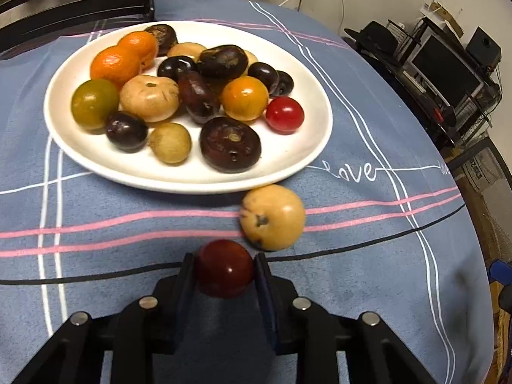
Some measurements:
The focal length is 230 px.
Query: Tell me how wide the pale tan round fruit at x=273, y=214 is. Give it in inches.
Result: 1.5 in
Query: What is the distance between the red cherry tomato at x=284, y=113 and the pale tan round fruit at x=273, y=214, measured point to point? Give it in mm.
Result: 93 mm
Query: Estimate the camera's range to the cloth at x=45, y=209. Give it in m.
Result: 0.127 m
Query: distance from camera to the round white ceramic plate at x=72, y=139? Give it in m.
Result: 0.128 m
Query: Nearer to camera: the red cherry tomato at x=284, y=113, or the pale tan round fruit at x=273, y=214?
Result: The pale tan round fruit
